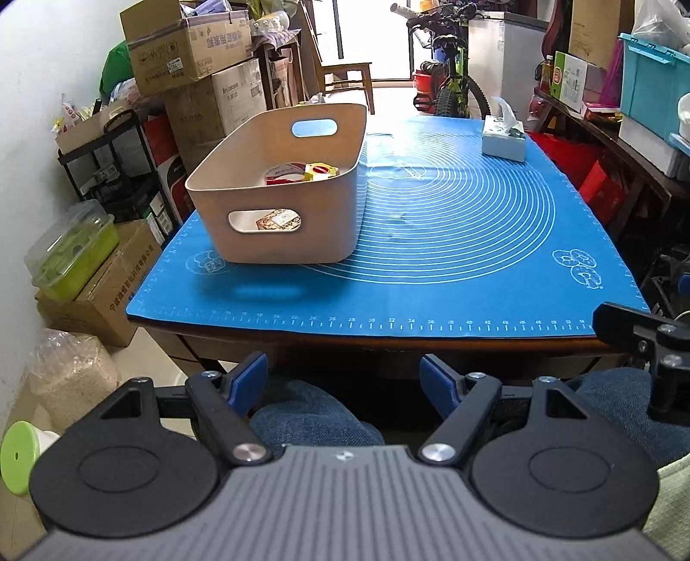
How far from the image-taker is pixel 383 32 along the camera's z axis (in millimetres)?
2445

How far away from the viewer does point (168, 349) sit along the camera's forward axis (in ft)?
1.343

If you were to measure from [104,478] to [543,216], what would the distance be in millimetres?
531

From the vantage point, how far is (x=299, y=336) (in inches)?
12.34

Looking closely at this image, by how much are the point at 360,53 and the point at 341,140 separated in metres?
2.950

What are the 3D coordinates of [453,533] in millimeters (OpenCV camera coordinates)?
(17, 39, 36)

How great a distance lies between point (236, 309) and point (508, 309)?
0.967 feet

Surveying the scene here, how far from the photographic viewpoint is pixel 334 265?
377mm

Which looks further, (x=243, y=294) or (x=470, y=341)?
(x=243, y=294)

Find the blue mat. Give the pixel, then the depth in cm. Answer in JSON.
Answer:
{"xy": [453, 242], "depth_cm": 38.8}

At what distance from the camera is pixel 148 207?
1043 millimetres

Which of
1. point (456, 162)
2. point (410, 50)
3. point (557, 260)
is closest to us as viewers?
point (557, 260)

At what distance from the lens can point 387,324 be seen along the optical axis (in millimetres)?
310

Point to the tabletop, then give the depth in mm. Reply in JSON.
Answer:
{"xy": [388, 343], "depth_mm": 300}

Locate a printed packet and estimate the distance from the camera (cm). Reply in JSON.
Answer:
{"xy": [278, 220], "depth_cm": 38.1}

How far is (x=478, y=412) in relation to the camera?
0.236 ft

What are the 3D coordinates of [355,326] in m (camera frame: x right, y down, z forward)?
(0.011, 0.044, 0.313)

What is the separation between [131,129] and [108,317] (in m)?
0.683

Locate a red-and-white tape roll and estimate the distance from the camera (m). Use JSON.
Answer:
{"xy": [287, 173], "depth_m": 0.547}

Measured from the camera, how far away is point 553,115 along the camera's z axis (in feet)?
3.696

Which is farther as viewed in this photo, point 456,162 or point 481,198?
point 456,162
